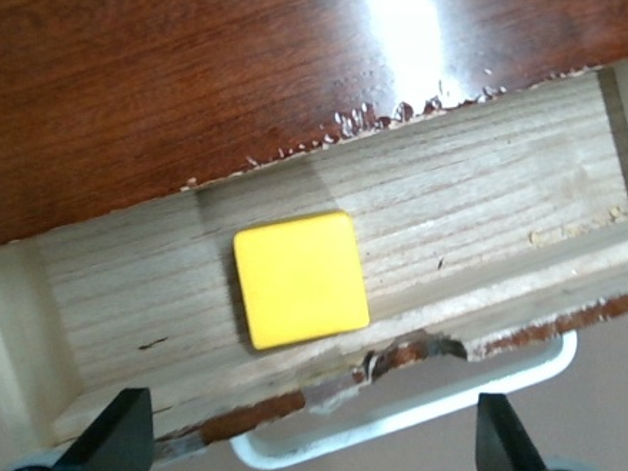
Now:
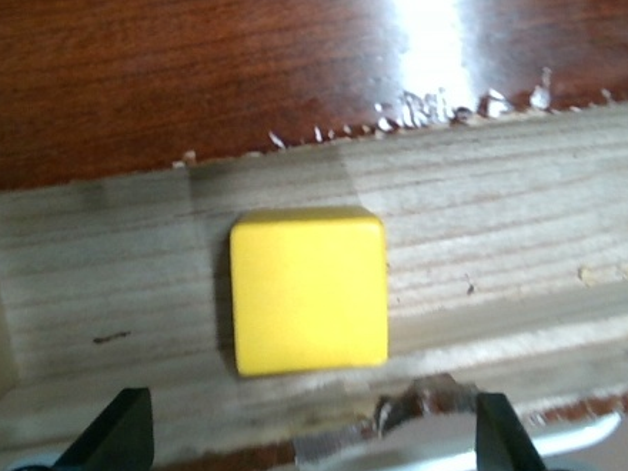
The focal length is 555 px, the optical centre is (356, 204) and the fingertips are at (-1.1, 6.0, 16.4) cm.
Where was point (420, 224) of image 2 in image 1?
[389, 216]
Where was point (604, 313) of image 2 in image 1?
[546, 264]
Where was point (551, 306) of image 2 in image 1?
[506, 266]
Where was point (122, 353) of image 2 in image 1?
[162, 355]
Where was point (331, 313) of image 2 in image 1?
[320, 291]
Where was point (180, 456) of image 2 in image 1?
[217, 412]
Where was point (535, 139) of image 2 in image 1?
[474, 133]
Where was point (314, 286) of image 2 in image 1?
[303, 272]
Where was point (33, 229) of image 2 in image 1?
[81, 265]
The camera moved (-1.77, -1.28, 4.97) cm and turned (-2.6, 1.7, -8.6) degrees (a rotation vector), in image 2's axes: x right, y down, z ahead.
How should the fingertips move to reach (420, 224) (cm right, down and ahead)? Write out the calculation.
Match in image 1: (389, 216)
Lens distortion: small
Without the rotation = (389, 216) rotated by (2.6, -1.7, 8.6) degrees = (372, 194)
Shift in x = 372 - 420 = -48 px
Pixels from centre = 372 - 356 = 16 px
Depth = (focal length * move right - pixels from centre * move ahead) / shift = (555 * (-1.77) - 16 * 4.97) / (-48) = (-982.35 - 79.52) / (-48) = -1061.87 / (-48) = 22.1 cm
Right of the camera = (x - centre x) * depth / focal length = (420 - 356) * 22.1 / 555 = 2.5 cm
Down from the camera = (y - centre y) * depth / focal length = (224 - 204) * 22.1 / 555 = 0.8 cm
Offset = (right, down, depth) - fingertips = (2.5, 0.8, 22.1) - (-1.1, 6.0, 16.4) = (3.6, -5.2, 5.7) cm
Would closing now pinch that exact spot? no
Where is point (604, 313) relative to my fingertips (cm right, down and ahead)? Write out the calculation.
Match in image 1: (546, 264)
Lens distortion: small
Without the rotation = (546, 264) rotated by (2.6, -1.7, 8.6) degrees = (518, 264)
Shift in x = 518 - 604 = -86 px
Pixels from centre = 518 - 356 = 162 px
Depth = (focal length * move right - pixels from centre * move ahead) / shift = (555 * (-1.77) - 162 * 4.97) / (-86) = (-982.35 - 805.14) / (-86) = -1787.49 / (-86) = 20.8 cm
Right of the camera = (x - centre x) * depth / focal length = (604 - 356) * 20.8 / 555 = 9.3 cm
Down from the camera = (y - centre y) * depth / focal length = (313 - 204) * 20.8 / 555 = 4.1 cm
Offset = (right, down, depth) - fingertips = (9.3, 4.1, 20.8) - (-1.1, 6.0, 16.4) = (10.4, -1.9, 4.4) cm
Would closing now pinch that exact spot? no
